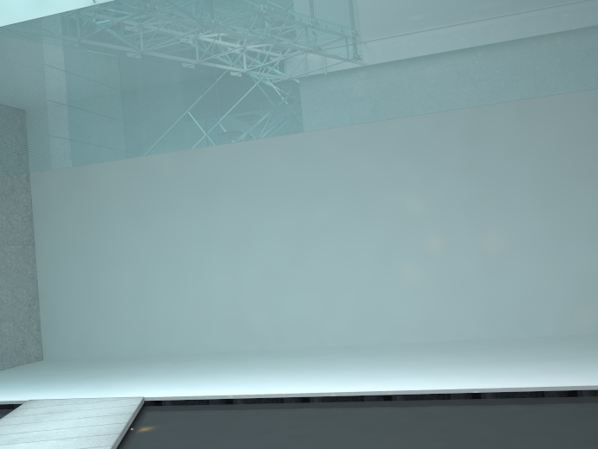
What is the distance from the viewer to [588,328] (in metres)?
6.34

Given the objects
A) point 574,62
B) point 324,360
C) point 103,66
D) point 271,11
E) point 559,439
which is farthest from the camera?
point 324,360

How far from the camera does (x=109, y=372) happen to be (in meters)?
6.37

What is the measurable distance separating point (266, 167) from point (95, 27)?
245cm

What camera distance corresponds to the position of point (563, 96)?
21.1ft

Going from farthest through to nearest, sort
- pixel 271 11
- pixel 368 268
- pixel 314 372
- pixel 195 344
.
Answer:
pixel 195 344 > pixel 368 268 > pixel 314 372 > pixel 271 11

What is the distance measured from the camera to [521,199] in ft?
21.4

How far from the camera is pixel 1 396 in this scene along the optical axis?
548cm

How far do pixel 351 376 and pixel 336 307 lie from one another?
5.99ft

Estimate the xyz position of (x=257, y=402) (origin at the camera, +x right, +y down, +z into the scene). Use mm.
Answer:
(-257, 1100, 4719)

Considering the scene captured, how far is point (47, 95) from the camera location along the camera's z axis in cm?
522

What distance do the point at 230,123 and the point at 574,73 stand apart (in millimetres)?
2010

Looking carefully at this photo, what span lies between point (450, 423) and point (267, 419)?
1024mm

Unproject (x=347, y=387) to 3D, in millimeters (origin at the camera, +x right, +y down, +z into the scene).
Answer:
(294, 997, 4715)

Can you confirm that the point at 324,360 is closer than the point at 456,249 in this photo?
Yes

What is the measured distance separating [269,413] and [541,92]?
235 cm

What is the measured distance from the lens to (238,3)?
481 centimetres

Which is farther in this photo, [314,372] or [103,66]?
[314,372]

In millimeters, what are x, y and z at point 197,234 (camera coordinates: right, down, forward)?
(-988, 96, 7363)

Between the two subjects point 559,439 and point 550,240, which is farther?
point 550,240

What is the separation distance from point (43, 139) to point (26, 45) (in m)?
0.69

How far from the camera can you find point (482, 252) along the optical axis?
659 centimetres

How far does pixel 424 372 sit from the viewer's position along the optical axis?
5047 millimetres
